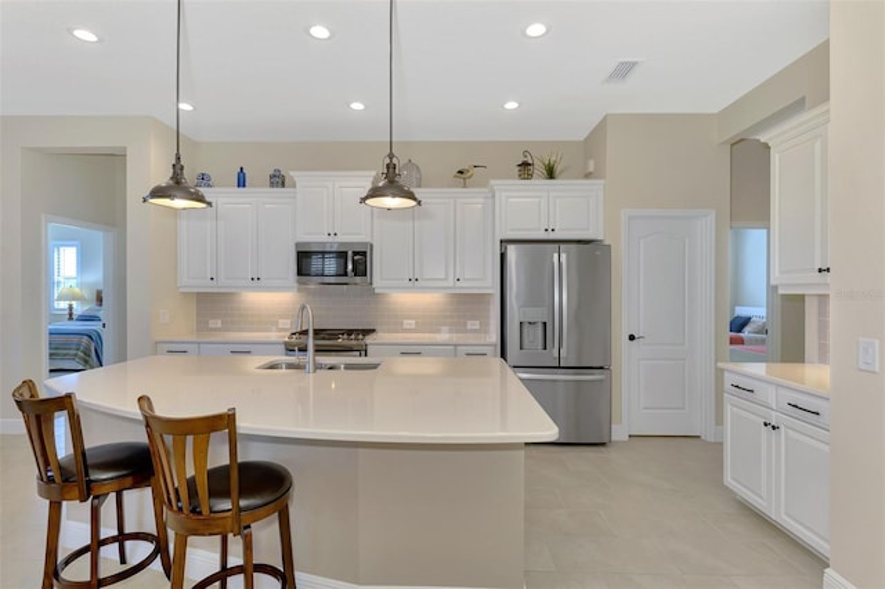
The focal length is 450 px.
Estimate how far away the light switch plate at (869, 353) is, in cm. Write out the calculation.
Endpoints: (868, 338), (868, 371)
Real size ~ 14.0 cm
Size in pixels = 371 - 338 = 33 px
Depth = focal length * real size / size in pixels = 450 * 14.0 / 33 = 190.9 cm
